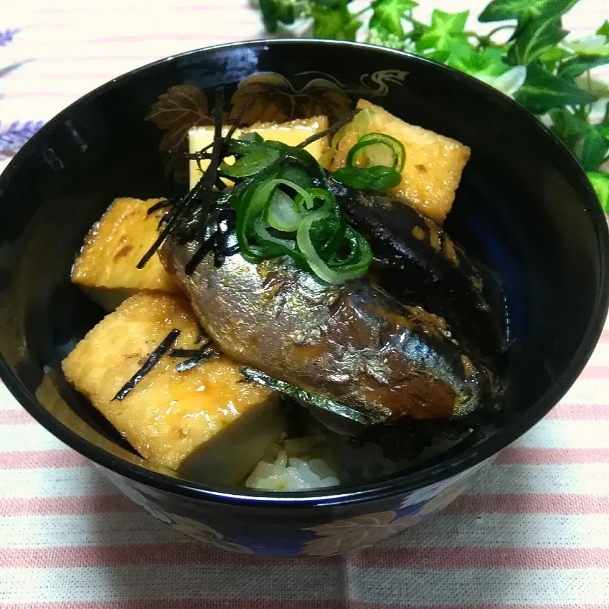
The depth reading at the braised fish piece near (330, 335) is twenty-two centimetres.
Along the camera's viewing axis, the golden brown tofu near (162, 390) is twenty-three centimetres out.
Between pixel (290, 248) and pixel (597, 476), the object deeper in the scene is pixel (597, 476).
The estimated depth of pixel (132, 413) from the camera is twenty-two centimetres.
